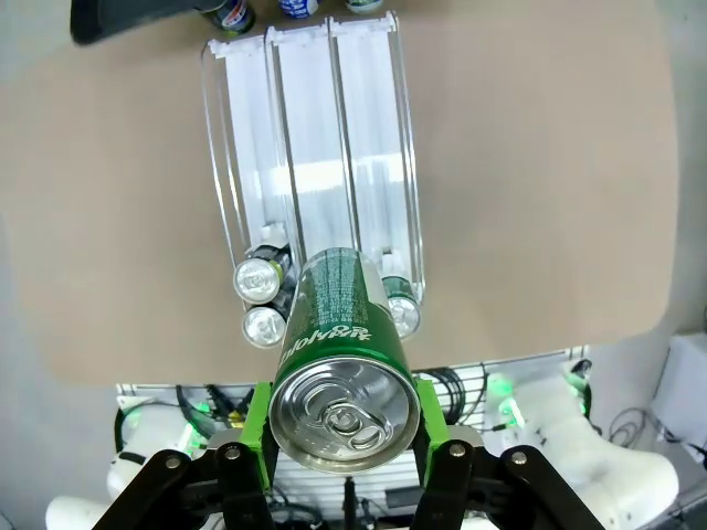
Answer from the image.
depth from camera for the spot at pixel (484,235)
Around 53.6 centimetres
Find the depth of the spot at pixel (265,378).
Around 60.9 centimetres
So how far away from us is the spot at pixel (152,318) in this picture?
Around 58.2 centimetres
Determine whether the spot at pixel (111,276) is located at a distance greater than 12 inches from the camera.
Yep
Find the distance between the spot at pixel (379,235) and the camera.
Around 52.9 centimetres
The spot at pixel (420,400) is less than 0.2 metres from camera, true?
Yep
